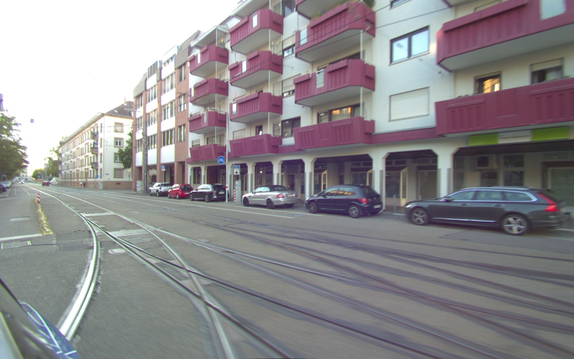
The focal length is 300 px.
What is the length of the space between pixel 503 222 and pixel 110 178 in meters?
68.0

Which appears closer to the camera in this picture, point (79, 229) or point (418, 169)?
point (79, 229)

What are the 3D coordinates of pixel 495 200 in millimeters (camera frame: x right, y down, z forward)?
(6871, 697, 9604)

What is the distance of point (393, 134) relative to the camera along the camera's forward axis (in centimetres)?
1422

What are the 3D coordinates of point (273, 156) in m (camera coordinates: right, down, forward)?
(-0.61, -1.53, 21.60)

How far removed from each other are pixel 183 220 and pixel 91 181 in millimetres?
71742

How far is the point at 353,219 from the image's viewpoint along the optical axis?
42.3ft

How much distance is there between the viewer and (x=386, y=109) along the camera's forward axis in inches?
592

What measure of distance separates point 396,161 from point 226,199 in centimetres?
1283

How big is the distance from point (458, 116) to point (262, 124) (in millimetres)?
14115

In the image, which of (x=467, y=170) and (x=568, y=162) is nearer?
(x=568, y=162)

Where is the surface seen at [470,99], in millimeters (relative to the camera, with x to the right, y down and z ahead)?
(6932, -2843, 11021)

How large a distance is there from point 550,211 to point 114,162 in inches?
2727

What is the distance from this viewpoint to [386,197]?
15.4 m

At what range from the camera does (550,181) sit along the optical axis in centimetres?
1325

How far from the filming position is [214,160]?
28.1 meters

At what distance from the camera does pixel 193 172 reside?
32.9 metres

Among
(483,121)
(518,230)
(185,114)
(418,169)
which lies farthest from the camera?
(185,114)

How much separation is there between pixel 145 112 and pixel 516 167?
144ft

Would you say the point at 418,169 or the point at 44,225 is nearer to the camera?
the point at 44,225

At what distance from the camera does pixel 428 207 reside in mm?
11040

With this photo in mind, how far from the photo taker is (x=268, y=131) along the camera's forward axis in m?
20.2

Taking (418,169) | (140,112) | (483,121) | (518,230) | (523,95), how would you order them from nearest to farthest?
(518,230) < (523,95) < (483,121) < (418,169) < (140,112)
